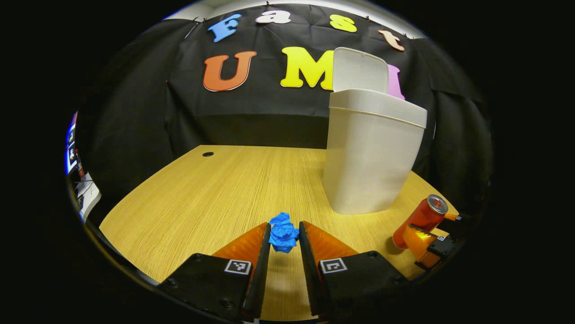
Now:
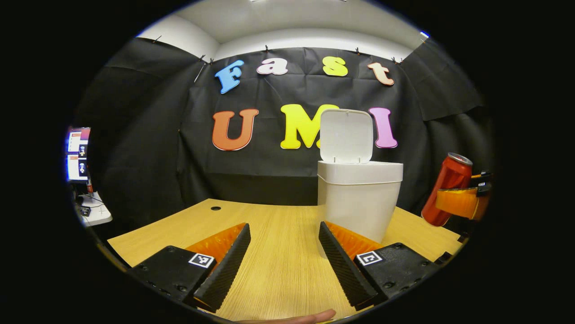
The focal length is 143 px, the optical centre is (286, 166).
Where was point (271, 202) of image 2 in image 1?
[268, 146]
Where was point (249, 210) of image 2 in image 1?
[245, 153]
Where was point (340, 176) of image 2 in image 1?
[367, 104]
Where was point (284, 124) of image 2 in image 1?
[285, 64]
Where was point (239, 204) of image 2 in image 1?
[234, 148]
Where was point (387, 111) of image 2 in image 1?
[397, 70]
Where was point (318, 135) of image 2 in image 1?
[323, 75]
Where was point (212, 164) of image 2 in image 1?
[203, 109]
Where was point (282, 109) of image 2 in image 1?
[283, 50]
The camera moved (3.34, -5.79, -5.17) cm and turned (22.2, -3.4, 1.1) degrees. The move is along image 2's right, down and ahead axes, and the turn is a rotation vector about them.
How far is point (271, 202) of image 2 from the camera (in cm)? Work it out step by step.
In image 1: (268, 146)
Lens distortion: too large to triangulate
Estimated depth: about 70.5 cm
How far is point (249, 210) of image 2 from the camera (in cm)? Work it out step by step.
In image 1: (245, 153)
Lens distortion: too large to triangulate
Estimated depth: about 58.0 cm
